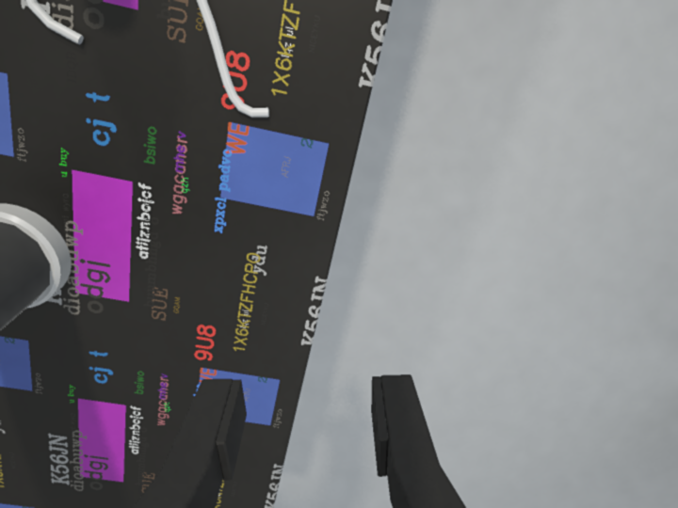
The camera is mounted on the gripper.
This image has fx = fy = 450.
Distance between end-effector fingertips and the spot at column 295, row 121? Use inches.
10.1in
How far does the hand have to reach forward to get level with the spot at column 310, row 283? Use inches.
9.7in
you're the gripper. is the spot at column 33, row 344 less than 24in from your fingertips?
Yep
